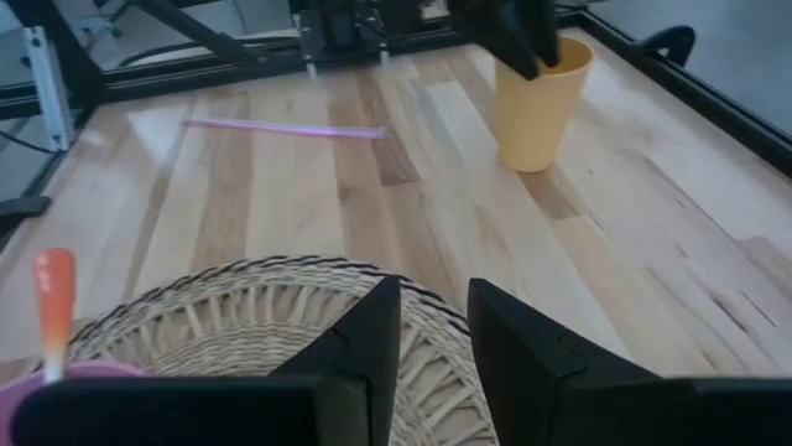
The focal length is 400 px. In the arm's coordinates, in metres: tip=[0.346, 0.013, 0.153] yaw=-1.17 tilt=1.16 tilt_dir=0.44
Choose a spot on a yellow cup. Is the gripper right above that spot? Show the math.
Yellow cup: pixel (538, 104)
Going straight down, the gripper lands: below the image
Gap right in the image ≈ 0.093 m
Gap up in the image ≈ 0.235 m
Image right, in the arm's axes = (cos(yaw), sin(yaw)) = (cos(-1.17), sin(-1.17)) = (0.390, -0.921)
Image up, in the arm's axes = (-sin(yaw), cos(yaw)) = (0.921, 0.390)
Move = gap right * image right + gap up * image up = 0.093 * (0.390, -0.921) + 0.235 * (0.921, 0.390) = (0.253, 0.006) m
Target = tip + move = (0.346, 0.013) + (0.253, 0.006) = (0.599, 0.019) m
Distance to move = sqrt(0.253^2 + 0.006^2) = 0.253 m
Lined up (within 0.02 m)? 0.253 >= 0.02, so no
